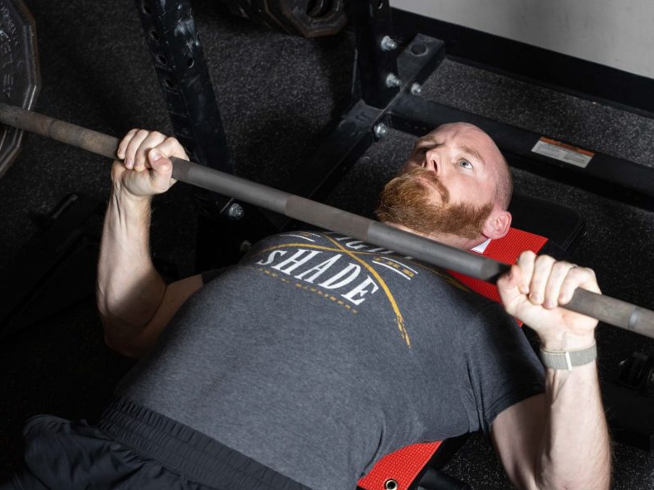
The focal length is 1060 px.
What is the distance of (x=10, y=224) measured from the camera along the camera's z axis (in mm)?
2700

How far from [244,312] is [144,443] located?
0.24 meters

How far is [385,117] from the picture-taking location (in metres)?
2.79

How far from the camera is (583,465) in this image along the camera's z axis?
1.51 meters

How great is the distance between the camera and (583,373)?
144 cm

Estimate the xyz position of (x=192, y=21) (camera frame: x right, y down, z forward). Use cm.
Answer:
(-26, -43, 205)

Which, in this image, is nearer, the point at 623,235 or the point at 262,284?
the point at 262,284

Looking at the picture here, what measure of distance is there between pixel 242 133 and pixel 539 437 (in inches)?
59.6

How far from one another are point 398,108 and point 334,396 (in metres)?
1.37

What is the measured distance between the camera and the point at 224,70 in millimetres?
3042

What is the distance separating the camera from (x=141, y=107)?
2973mm

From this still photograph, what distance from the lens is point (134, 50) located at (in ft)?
10.4

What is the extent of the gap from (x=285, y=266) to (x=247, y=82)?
1.40 m

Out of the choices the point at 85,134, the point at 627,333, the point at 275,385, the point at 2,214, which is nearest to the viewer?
the point at 275,385

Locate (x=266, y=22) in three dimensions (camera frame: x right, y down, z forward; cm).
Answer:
(-14, -52, 249)

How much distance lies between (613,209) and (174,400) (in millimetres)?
1359

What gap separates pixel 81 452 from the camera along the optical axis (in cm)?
160

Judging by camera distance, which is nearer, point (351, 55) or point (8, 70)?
point (8, 70)

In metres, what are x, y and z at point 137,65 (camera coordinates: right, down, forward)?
(-0.55, -0.52, 3.11)

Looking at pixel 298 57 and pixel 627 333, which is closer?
pixel 627 333

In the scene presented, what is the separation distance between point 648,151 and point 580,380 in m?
1.36

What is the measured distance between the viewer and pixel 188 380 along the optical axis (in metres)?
1.58

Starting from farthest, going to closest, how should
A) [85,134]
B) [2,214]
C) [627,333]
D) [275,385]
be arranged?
[2,214] > [627,333] > [85,134] > [275,385]
